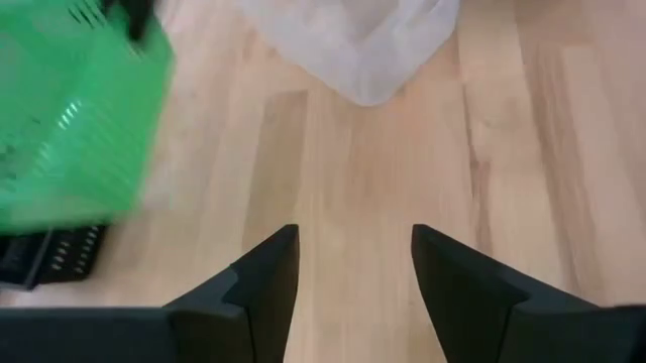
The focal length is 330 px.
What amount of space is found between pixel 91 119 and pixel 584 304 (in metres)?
0.211

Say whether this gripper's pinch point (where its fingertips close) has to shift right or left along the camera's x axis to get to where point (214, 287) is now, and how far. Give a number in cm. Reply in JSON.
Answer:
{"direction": "left", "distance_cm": 3.2}

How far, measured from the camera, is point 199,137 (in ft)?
1.140

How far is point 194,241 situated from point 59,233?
0.118 meters

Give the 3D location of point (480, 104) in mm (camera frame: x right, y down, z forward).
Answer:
(123, -64, 258)

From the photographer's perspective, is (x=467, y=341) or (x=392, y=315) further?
(x=392, y=315)

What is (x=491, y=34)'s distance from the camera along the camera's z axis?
0.278 m

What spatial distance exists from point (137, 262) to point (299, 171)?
18.0 centimetres

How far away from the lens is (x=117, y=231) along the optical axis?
335mm

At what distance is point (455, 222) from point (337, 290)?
0.099m

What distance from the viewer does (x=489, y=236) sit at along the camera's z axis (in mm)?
221

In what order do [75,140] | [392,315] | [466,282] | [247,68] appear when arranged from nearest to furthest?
[466,282]
[75,140]
[392,315]
[247,68]

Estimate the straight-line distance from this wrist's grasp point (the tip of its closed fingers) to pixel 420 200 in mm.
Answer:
149

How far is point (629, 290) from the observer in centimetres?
18.7

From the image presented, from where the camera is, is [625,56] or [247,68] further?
[247,68]

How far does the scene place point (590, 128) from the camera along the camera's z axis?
8.88 inches

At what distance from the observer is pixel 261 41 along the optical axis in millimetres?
371

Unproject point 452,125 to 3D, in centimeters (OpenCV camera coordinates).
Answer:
(10.1, -4.7, 25.9)

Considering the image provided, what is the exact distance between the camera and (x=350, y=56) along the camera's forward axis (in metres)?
0.320

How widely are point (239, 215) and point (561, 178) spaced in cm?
25.0

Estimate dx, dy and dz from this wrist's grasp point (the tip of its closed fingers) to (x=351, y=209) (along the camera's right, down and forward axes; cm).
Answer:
(1.0, 0.1, 15.1)

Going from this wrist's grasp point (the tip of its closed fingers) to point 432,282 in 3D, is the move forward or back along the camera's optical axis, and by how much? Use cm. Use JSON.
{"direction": "back", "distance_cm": 2.1}

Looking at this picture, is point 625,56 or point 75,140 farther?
point 625,56

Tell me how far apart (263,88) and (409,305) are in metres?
0.251

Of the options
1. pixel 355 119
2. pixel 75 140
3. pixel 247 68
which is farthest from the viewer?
pixel 247 68

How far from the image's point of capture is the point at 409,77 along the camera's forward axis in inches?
11.39

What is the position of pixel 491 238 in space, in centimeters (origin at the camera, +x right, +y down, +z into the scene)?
(11.2, 3.7, 22.0)
